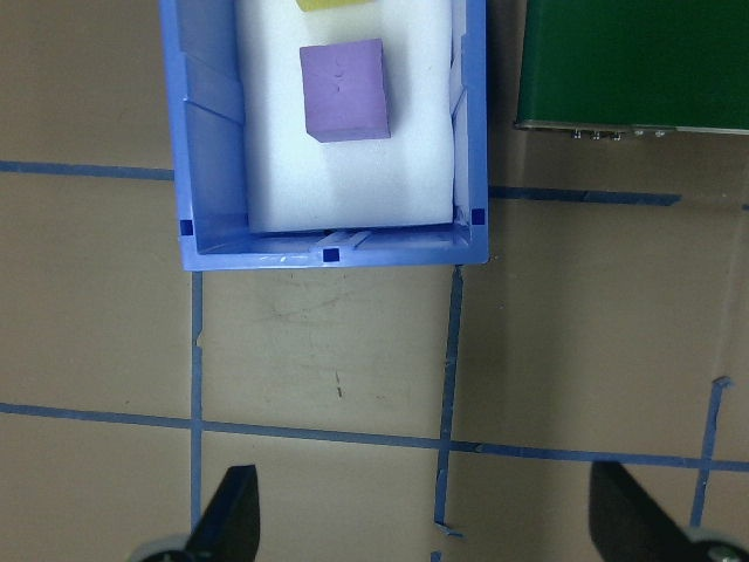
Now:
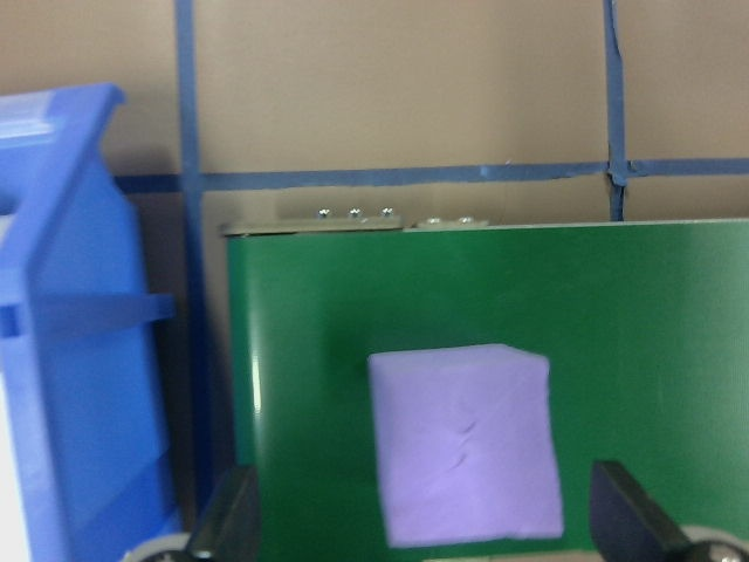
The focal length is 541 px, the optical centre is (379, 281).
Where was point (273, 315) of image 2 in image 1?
out of view
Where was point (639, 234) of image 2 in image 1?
out of view
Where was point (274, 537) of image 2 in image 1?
[548, 96]
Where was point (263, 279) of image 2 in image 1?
out of view
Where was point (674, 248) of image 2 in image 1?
out of view
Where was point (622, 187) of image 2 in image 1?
out of view
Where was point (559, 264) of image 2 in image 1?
out of view
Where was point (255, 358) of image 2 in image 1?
out of view
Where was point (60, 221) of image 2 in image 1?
out of view
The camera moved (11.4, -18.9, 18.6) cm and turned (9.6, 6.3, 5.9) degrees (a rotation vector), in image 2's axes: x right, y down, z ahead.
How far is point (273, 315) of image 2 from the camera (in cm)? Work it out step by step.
In image 1: out of view, so can't triangulate
Depth by eye: about 24.0 cm
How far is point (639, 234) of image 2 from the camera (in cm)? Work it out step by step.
In image 1: out of view, so can't triangulate
Depth by eye: about 24.5 cm
